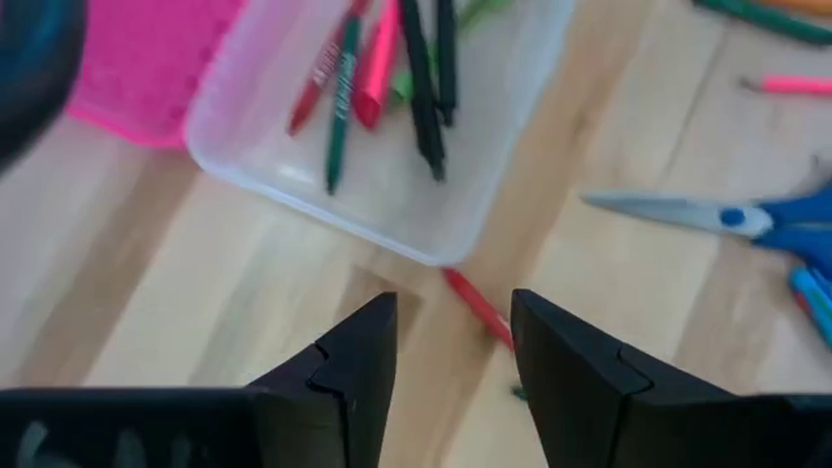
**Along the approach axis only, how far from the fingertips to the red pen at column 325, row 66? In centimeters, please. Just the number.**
13.0

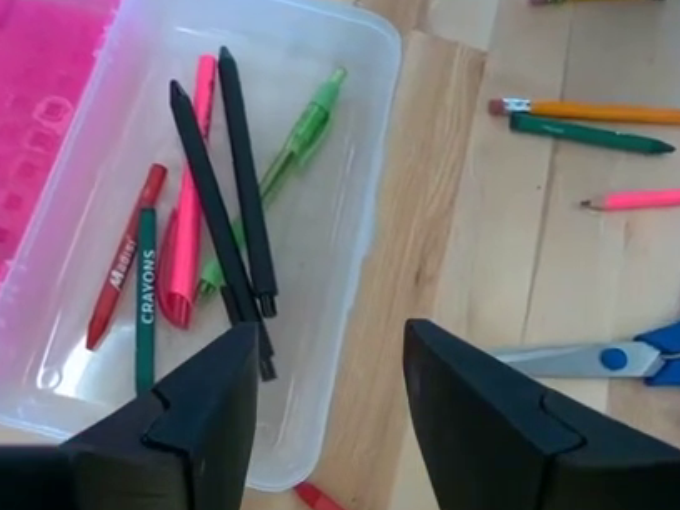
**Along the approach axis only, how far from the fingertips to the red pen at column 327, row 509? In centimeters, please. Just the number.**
7.5

